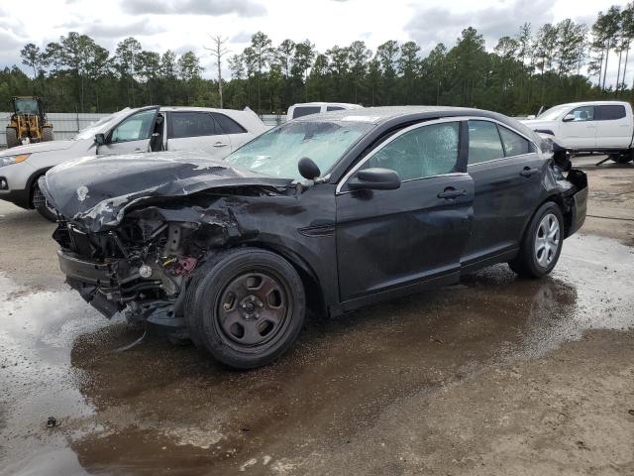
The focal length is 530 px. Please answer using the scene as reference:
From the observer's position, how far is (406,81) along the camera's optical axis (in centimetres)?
7812

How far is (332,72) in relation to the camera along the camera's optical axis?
78438mm

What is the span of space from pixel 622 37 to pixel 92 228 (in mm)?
78235

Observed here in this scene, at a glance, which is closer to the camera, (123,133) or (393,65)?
(123,133)

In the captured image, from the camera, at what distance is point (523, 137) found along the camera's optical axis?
16.6 feet

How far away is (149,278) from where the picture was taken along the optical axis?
3320 millimetres

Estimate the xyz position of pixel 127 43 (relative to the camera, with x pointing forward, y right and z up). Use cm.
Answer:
(7719, -2752, 2824)

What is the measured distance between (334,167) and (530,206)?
225cm

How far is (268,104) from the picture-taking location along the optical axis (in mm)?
76312

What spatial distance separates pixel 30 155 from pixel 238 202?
20.2 ft

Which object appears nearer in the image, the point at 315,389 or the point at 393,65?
the point at 315,389

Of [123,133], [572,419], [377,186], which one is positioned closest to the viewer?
[572,419]

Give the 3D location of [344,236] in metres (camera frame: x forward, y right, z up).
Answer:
(3.64, 0.19, 0.01)

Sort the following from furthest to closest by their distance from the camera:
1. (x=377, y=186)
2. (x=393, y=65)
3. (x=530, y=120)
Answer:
(x=393, y=65)
(x=530, y=120)
(x=377, y=186)

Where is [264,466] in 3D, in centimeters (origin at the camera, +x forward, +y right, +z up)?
(251, -25, -108)

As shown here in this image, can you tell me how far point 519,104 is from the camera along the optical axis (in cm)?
6500

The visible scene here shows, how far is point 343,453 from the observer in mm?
2598

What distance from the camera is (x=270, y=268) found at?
3352 millimetres

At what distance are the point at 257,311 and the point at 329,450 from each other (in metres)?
1.07

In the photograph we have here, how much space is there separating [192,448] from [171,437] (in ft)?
0.54

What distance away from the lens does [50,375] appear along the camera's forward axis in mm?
3428

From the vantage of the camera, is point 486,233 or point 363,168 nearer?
point 363,168

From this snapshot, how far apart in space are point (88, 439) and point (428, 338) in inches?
93.8
